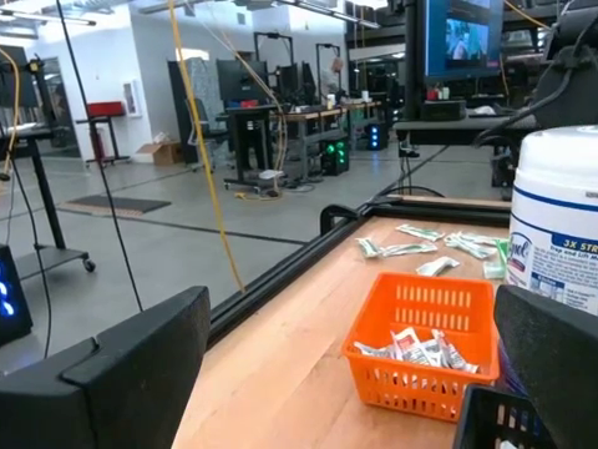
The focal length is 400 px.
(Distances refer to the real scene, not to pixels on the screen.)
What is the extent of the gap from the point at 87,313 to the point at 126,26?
4.087m

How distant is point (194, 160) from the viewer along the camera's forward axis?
525.3 cm

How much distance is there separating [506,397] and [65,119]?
18.531 feet

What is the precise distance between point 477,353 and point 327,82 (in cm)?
510.1

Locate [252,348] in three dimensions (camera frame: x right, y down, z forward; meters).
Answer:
(-0.049, 0.130, 0.423)

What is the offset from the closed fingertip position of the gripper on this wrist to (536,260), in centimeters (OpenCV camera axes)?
(12.8, 0.1, 12.5)

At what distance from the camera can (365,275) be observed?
1.866 ft

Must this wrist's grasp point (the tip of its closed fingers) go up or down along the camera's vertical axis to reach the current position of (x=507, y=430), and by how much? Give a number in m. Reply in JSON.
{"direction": "down", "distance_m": 0.114}

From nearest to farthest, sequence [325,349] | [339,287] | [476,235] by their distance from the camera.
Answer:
1. [325,349]
2. [339,287]
3. [476,235]

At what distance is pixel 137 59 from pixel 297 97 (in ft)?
7.100

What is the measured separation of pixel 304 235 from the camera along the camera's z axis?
8.989 feet

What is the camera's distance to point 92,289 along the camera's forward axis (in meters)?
2.275

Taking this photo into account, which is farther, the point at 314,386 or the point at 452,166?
the point at 452,166

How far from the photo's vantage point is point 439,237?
0.680 m

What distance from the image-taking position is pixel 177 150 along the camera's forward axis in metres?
5.269

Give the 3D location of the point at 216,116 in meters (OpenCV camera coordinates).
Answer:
(-0.855, -1.117, 4.233)

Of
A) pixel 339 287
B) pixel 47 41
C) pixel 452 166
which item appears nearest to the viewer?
pixel 339 287

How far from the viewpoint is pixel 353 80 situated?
5.055 m

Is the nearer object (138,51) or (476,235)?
(476,235)

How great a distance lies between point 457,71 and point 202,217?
98.71 inches

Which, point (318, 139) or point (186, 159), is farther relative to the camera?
point (186, 159)

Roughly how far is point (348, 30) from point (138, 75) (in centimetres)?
263.7

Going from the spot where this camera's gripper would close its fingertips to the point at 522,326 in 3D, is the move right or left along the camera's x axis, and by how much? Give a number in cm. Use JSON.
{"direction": "right", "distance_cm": 3.8}

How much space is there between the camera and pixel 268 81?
166.75 inches

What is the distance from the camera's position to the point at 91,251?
2.877 metres

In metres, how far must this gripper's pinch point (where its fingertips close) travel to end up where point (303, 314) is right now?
0.381

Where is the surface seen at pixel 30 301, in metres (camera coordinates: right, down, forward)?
(-1.469, 0.421, 2.241)
